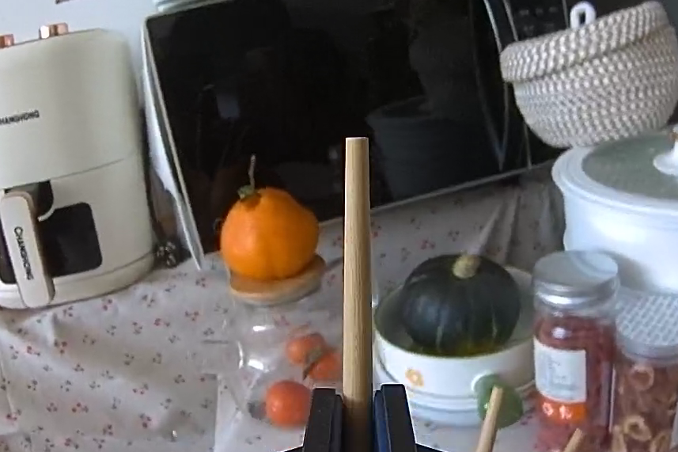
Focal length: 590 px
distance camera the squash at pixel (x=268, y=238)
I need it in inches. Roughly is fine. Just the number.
18
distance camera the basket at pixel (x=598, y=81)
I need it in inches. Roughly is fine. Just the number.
17
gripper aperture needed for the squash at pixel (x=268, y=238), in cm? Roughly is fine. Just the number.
8
